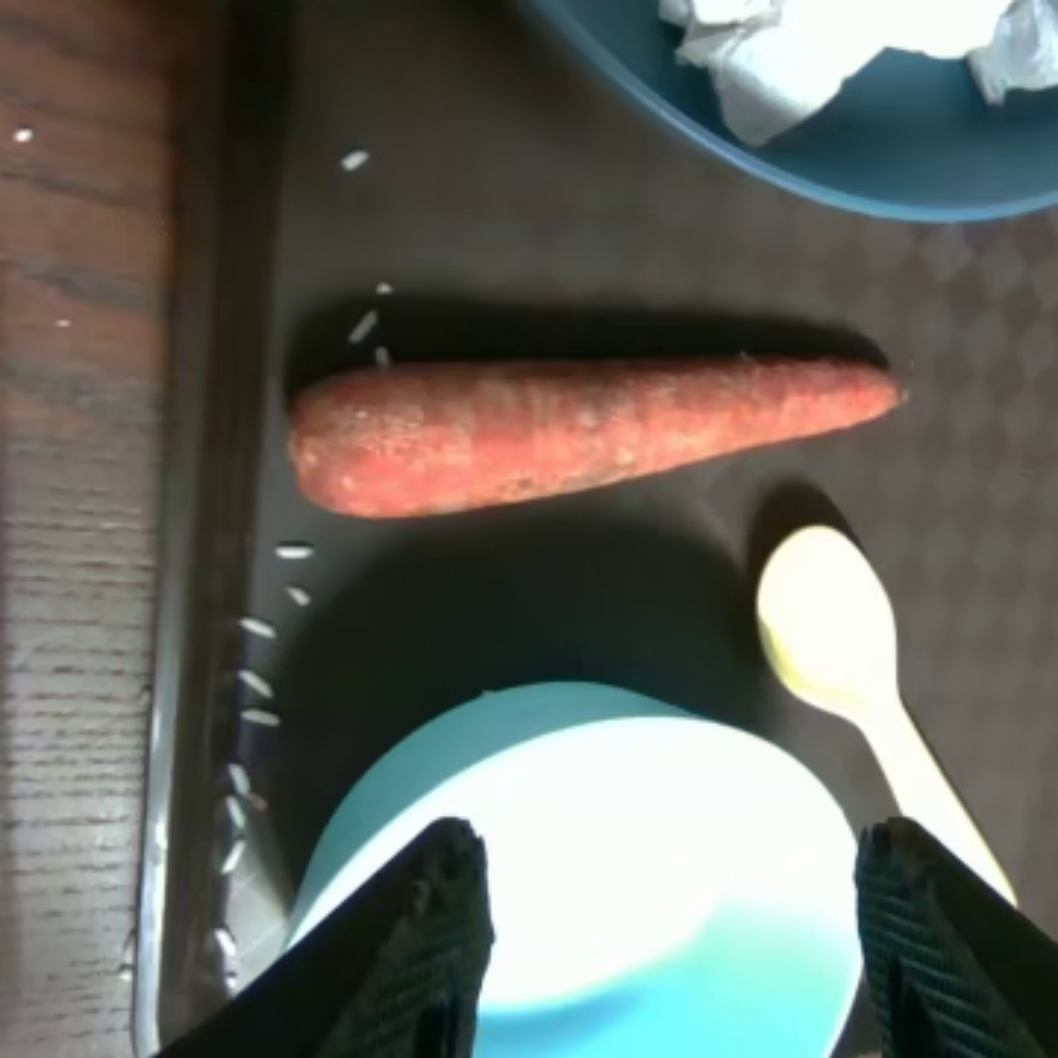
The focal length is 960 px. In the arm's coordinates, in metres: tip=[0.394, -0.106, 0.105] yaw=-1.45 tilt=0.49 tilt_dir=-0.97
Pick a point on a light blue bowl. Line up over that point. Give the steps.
Light blue bowl: at (909, 151)
Spot straight below the gripper: (428, 583)
Error right in the image ~ 0.089 m
Error up in the image ~ 0.083 m
Image right, in the arm's axes = (cos(yaw), sin(yaw)) = (cos(-1.45), sin(-1.45)) = (0.121, -0.993)
Image up, in the arm's axes = (-sin(yaw), cos(yaw)) = (0.993, 0.121)
Move = error right * image right + error up * image up = 0.089 * (0.121, -0.993) + 0.083 * (0.993, 0.121) = (0.093, -0.078) m
Goal = tip + move = (0.394, -0.106) + (0.093, -0.078) = (0.487, -0.184) m
Length of the move = sqrt(0.093**2 + (-0.078)**2) = 0.121 m
Already lined up (within 0.02 m)? 0.121 >= 0.02, so no
